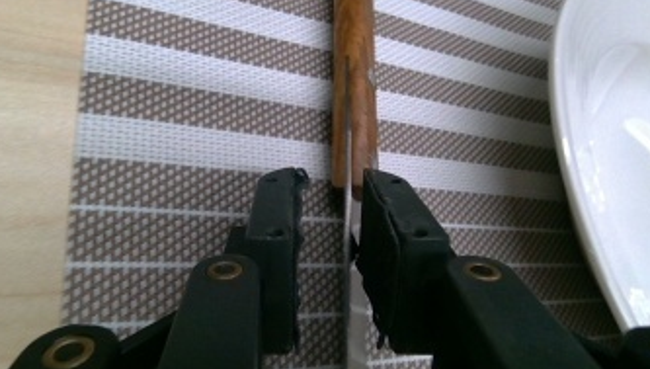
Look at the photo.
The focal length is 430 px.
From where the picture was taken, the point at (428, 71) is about 15.9 centimeters away.
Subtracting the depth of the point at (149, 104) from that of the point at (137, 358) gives -4.6 centimeters.
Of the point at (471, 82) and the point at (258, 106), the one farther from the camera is the point at (471, 82).
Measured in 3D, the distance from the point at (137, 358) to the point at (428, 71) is 13.7 centimeters.
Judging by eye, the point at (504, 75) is 18.0 centimeters from the camera.
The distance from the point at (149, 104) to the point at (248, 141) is 2.7 centimeters.
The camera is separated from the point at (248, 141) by 11.5 centimeters.
